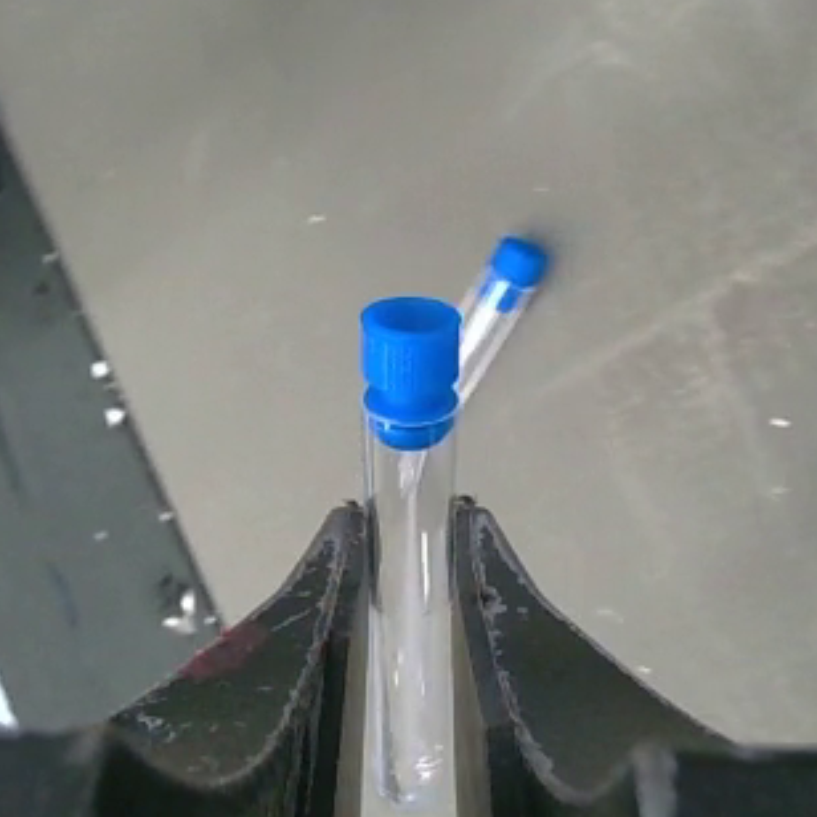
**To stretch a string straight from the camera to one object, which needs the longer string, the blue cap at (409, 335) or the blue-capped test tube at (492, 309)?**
the blue-capped test tube

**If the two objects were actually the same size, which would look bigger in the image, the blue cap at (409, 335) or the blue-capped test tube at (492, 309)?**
the blue cap

